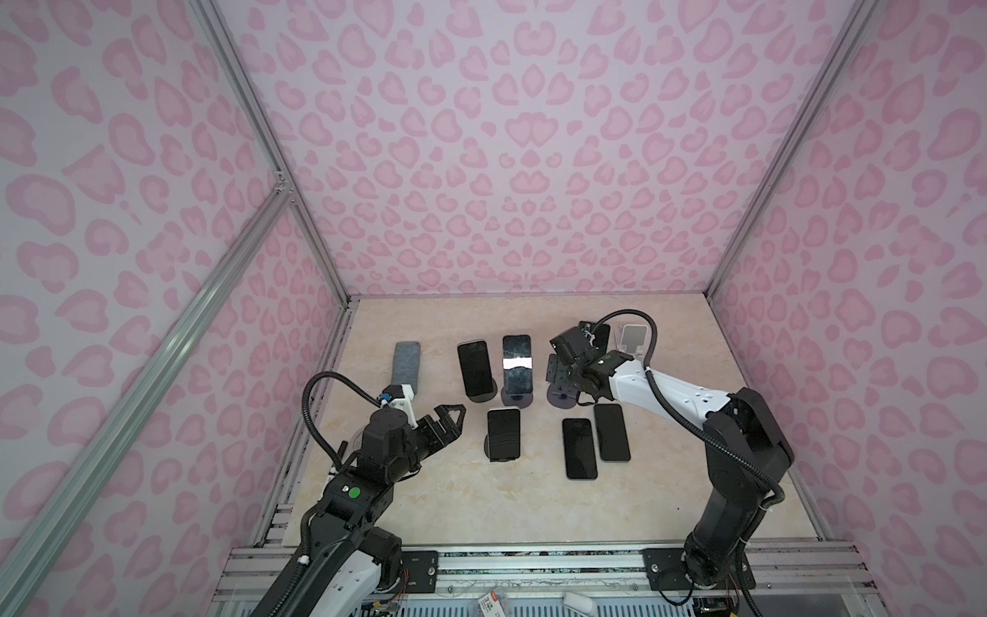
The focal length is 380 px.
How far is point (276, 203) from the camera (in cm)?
87.5
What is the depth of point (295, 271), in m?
1.010
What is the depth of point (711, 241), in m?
1.126
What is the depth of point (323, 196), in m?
0.991
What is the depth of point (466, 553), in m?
0.779
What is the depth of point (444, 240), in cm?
110.3
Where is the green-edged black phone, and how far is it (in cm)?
(609, 418), 94.8 cm
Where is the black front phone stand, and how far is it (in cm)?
(491, 459), 86.1 cm
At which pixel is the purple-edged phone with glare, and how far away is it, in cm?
(517, 362), 94.4 cm
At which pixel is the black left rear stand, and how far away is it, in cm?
(483, 397), 100.2 cm
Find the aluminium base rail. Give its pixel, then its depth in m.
(785, 569), 0.764 m
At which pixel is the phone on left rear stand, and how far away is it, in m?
(474, 358), 0.913 m
